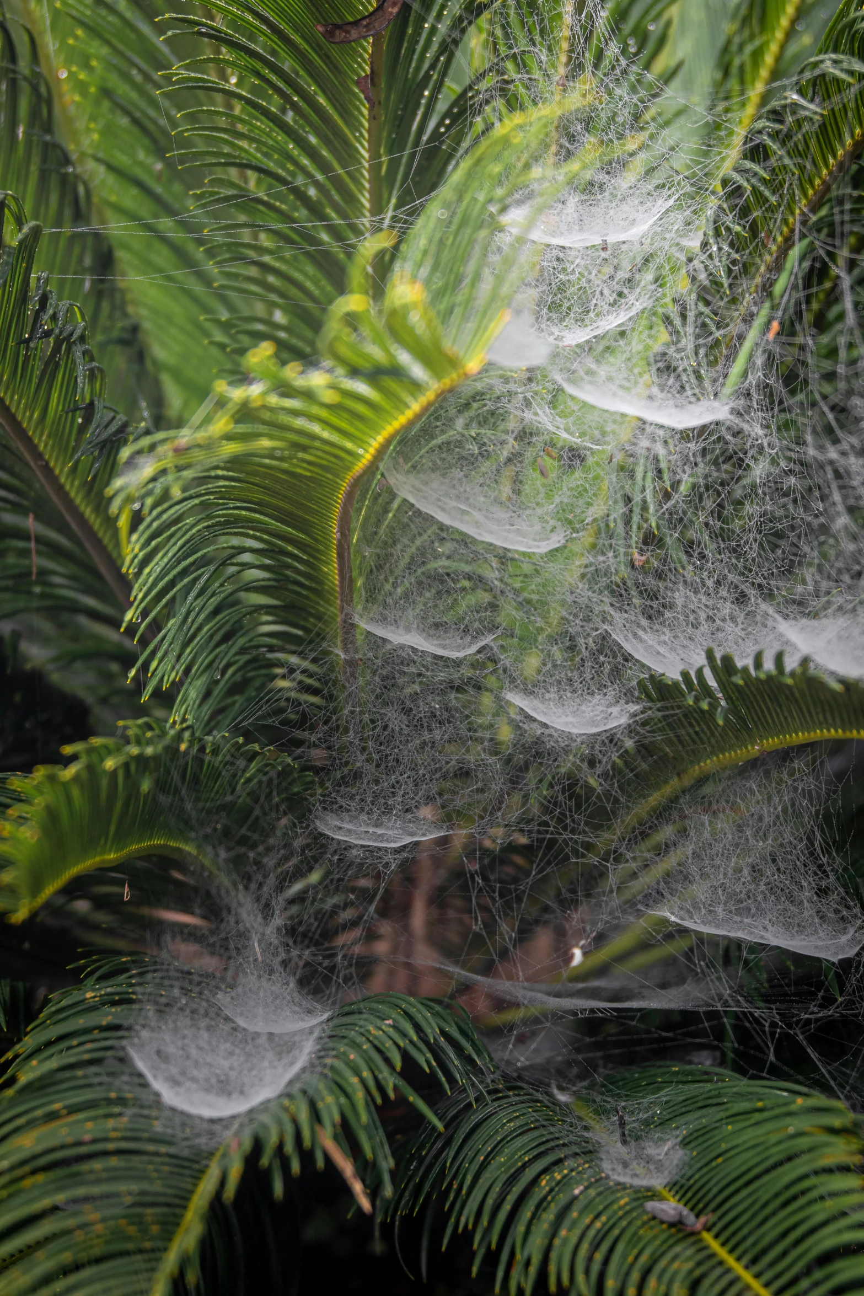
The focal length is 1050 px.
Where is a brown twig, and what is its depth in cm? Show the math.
Pixel: (345, 1169)
Edge pixels: (316, 1125), (371, 1213)
Size in the image = √((371 - 316)² + (1213 - 1125)²) = 104 px
Physical size ≈ 6.0 cm
Depth = focal length × physical size / size in the image = 1050 × 6.0 / 104 = 60.6 cm
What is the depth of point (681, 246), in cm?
90.9
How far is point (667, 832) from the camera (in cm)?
88.9
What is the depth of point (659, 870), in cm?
89.5
